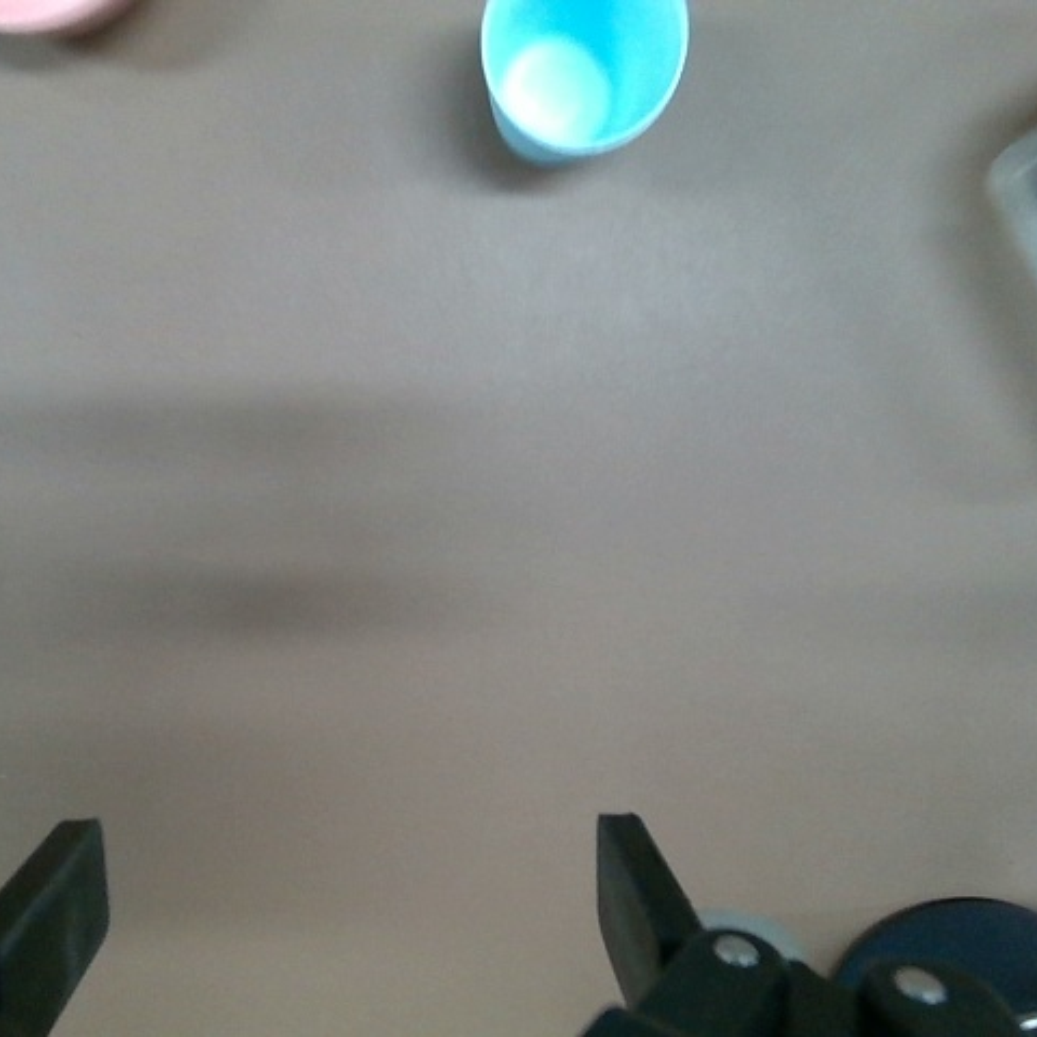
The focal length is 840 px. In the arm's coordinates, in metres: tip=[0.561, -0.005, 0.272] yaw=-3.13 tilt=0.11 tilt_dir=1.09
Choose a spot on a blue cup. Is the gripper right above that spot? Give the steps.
Blue cup: at (584, 74)
Spot straight below the gripper: (410, 524)
Gap right in the picture ~ 0.084 m
Gap up in the picture ~ 0.215 m
Picture right, in the arm's axes = (cos(yaw), sin(yaw)) = (cos(-3.13), sin(-3.13)) = (-1.000, -0.012)
Picture up, in the arm's axes = (-sin(yaw), cos(yaw)) = (0.012, -1.000)
Move = gap right * picture right + gap up * picture up = 0.084 * (-1.000, -0.012) + 0.215 * (0.012, -1.000) = (-0.081, -0.216) m
Target = tip + move = (0.561, -0.005) + (-0.081, -0.216) = (0.480, -0.221) m
Distance to move = sqrt((-0.081)**2 + (-0.216)**2) = 0.231 m
Lined up (within 0.02 m)? 0.231 >= 0.02, so no
